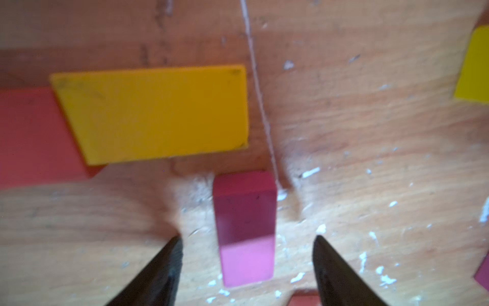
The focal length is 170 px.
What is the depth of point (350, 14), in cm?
6.7
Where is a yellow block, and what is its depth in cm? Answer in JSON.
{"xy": [159, 113], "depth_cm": 5.8}
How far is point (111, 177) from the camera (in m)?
0.076
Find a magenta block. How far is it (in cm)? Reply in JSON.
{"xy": [244, 228], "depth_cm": 7.8}
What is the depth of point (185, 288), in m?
0.110
